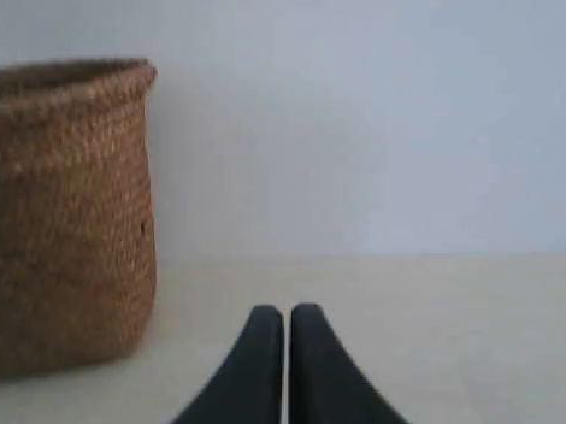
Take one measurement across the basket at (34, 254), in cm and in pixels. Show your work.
Actual size ≈ 31.6 cm
Opposite edges: (33, 65), (33, 374)
Size in the image = 374 − 65 = 309 px
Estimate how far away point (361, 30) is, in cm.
62.0
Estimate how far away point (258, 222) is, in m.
0.71
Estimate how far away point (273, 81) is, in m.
0.64
